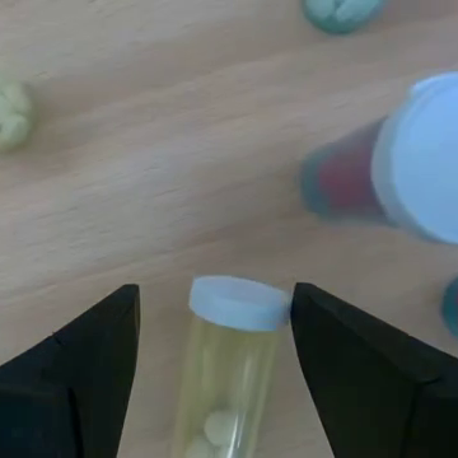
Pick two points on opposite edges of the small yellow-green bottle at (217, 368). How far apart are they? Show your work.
Real size ≈ 2.7 cm
Edges: (183, 364), (272, 375)
Apparent size = sqrt((272 - 183)^2 + (375 - 364)^2) = 90 px
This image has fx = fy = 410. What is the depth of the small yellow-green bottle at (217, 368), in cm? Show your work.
Distance = focal length * real size / apparent size = 410 * 2.7 / 90 = 12.3 cm
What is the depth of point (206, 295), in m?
0.11
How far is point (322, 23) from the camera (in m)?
0.11
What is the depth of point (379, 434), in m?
0.07
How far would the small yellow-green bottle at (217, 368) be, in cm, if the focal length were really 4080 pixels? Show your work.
Distance = focal length * real size / apparent size = 4080 * 2.7 / 90 = 122.4 cm
